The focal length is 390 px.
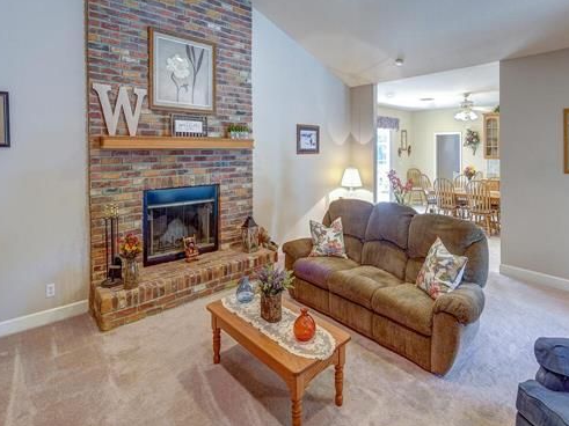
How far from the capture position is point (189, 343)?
329cm

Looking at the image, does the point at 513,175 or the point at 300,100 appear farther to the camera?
the point at 300,100

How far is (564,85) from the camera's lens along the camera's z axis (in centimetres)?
390

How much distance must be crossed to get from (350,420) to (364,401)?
20 cm

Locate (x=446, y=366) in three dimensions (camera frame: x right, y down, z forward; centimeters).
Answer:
(111, 104, 254)

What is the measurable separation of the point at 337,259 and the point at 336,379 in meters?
1.64

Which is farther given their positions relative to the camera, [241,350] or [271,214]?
[271,214]

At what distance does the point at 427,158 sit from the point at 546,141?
597 cm

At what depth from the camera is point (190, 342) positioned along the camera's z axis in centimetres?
331

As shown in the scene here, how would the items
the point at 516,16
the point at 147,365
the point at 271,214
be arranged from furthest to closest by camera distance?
the point at 271,214 > the point at 516,16 > the point at 147,365

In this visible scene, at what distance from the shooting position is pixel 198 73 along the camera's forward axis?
456 centimetres

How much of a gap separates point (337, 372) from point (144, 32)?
3.79 m

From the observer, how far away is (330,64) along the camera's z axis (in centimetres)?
579

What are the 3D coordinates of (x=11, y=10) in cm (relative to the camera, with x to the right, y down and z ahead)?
(-222, -167, 344)

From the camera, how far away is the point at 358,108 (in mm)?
6279

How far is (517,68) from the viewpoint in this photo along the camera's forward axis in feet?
14.0

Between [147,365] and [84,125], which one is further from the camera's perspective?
[84,125]

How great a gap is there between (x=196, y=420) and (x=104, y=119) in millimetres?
2904

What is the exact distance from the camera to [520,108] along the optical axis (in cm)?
429

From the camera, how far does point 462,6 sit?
11.9 ft

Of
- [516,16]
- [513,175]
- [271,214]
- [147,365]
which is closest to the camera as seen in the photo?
[147,365]

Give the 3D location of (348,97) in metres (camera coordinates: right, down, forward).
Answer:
(1.10, -1.92, 6.37)

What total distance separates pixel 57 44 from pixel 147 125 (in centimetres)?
100
